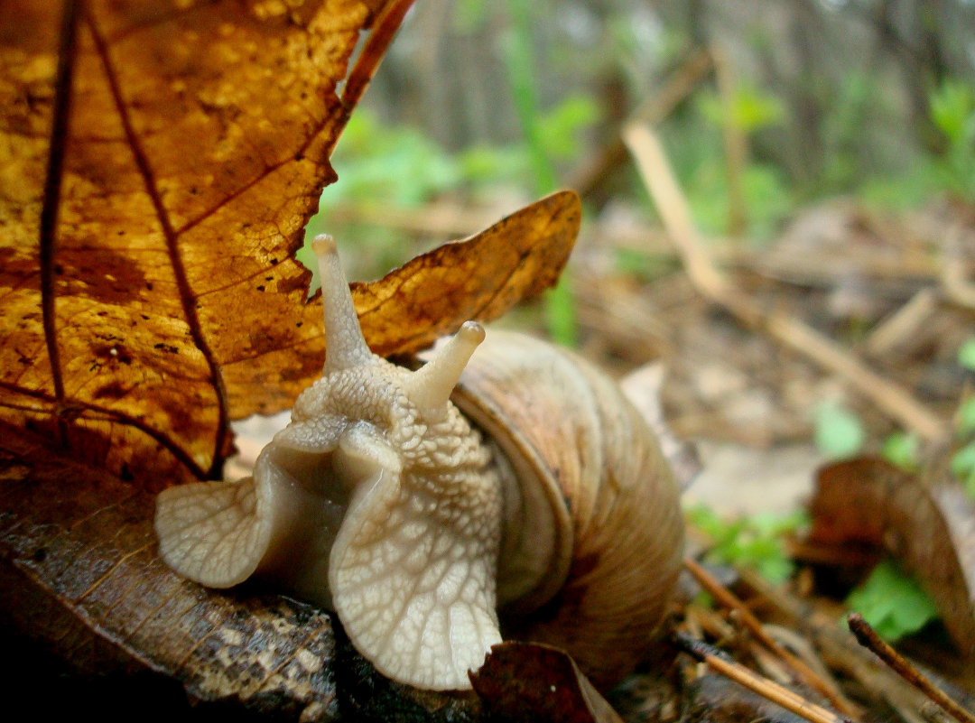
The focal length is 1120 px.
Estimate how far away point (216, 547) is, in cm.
11.8
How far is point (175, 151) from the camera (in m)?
0.105
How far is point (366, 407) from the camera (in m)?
0.126
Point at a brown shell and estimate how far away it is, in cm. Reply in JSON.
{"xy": [584, 503], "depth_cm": 13.1}
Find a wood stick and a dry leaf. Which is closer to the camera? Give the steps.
Wood stick: pixel (748, 308), depth ≈ 29.0 cm
Dry leaf: pixel (469, 277), depth ≈ 13.4 cm
Compare the depths: 13.4 < 29.0
Answer: dry leaf
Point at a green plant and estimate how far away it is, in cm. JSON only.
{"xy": [750, 540], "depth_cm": 18.4}
